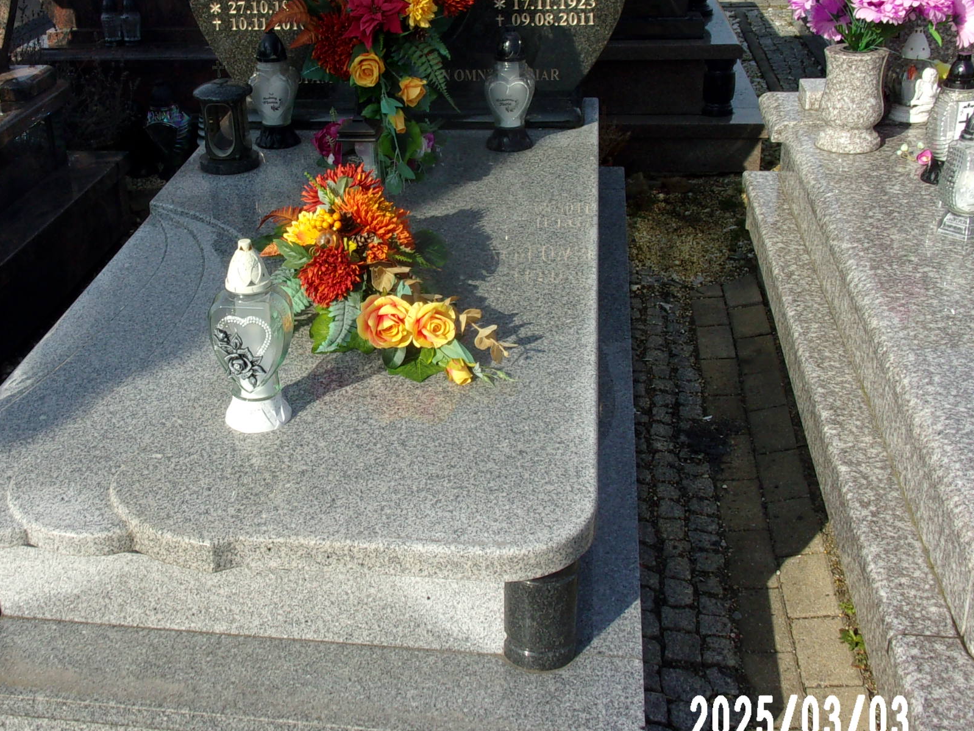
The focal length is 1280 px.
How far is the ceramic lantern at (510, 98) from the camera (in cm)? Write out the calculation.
Endpoints: (510, 28), (510, 152)
True span ≈ 35.8 cm
Span in pixels = 152 - 28 = 124 px
Distance = focal length × true span / span in pixels = 1280 × 35.8 / 124 = 369.5 cm
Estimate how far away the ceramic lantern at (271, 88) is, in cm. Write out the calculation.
Endpoints: (272, 29), (273, 149)
True span ≈ 34.7 cm
Span in pixels = √((273 - 272)² + (149 - 29)²) = 120 px
Distance = focal length × true span / span in pixels = 1280 × 34.7 / 120 = 370.1 cm
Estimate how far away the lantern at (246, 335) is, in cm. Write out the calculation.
Endpoints: (250, 239), (250, 433)
True span ≈ 34.5 cm
Span in pixels = 433 - 239 = 194 px
Distance = focal length × true span / span in pixels = 1280 × 34.5 / 194 = 227.6 cm
